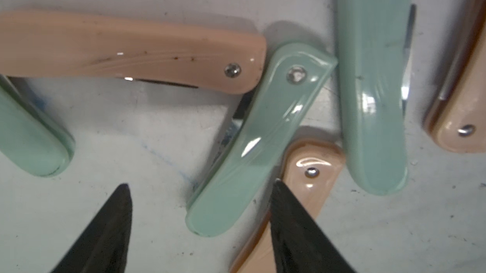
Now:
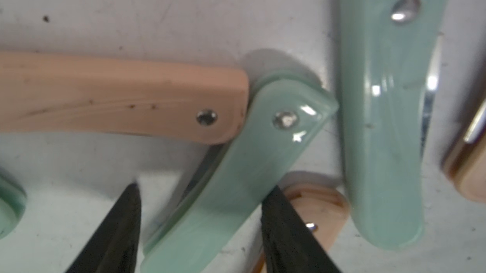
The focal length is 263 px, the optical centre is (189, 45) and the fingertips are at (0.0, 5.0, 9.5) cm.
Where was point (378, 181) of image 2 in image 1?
[368, 128]
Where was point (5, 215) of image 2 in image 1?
[61, 153]
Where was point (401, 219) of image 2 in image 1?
[389, 166]
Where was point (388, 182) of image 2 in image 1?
[377, 130]
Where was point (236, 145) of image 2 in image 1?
[259, 100]
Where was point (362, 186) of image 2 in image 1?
[356, 133]
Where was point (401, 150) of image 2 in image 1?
[386, 100]
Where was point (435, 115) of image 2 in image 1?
[415, 76]
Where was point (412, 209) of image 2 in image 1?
[397, 155]
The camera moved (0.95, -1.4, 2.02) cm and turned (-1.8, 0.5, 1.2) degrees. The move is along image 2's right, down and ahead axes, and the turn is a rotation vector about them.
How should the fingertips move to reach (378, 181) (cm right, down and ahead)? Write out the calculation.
In image 1: (368, 128)
Lens distortion: small
Corrected for the turn = (368, 128) rotated by (1.8, -0.5, -1.2) degrees = (365, 115)
Shift in y = 115 − 181 = -66 px
Pixels from centre = 115 − 45 = 70 px
Depth = (focal length × move down − pixels from centre × move ahead) / shift = (263 × (-1.4) − 70 × 2.02) / (-66) = (-368.2 − 141.4) / (-66) = -509.6 / (-66) = 7.7 cm
Right of the camera ≈ 5.5 cm
Down from the camera ≈ 3.8 cm
Offset = (right, down, depth) − fingertips = (5.5, 3.8, 7.7) − (0.0, 5.0, 9.5) = (5.5, -1.2, -1.8) cm
Between the fingers? no
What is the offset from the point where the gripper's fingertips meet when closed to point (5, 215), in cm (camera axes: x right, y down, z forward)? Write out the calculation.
In image 1: (61, 153)
Lens distortion: small
Corrected for the turn = (61, 153) rotated by (1.8, -0.5, -1.2) degrees = (62, 147)
Shift in y = 147 − 215 = -68 px
Pixels from centre = 147 − 45 = 102 px
Depth = (focal length × move down − pixels from centre × move ahead) / shift = (263 × (-1.4) − 102 × 2.02) / (-68) = (-368.2 − 206.04) / (-68) = -574.24 / (-68) = 8.4 cm
Right of the camera ≈ -6.0 cm
Down from the camera ≈ 5.1 cm
Offset = (right, down, depth) − fingertips = (-6.0, 5.1, 8.4) − (0.0, 5.0, 9.5) = (-6.0, 0.1, -1.1) cm
Between the fingers? no
